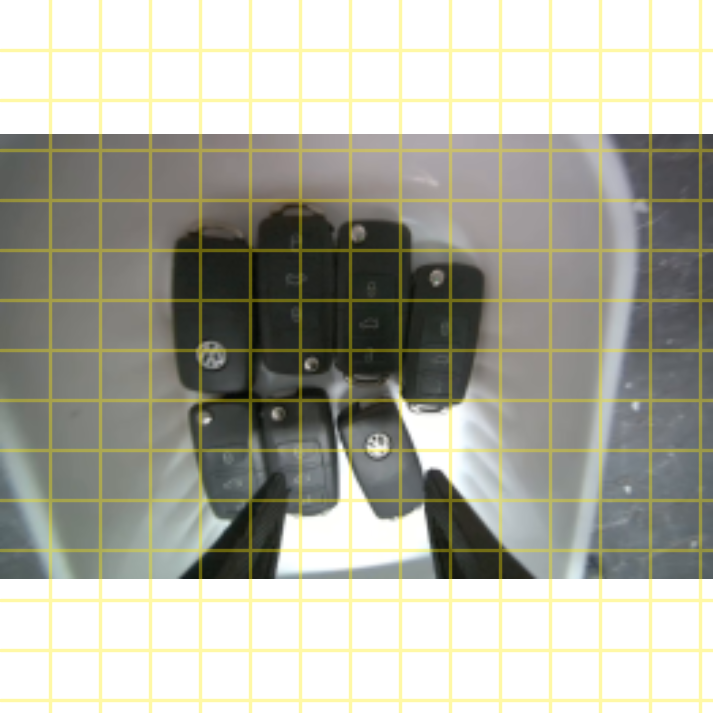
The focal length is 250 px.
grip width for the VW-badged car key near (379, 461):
0.03 m
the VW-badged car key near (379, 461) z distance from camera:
0.12 m
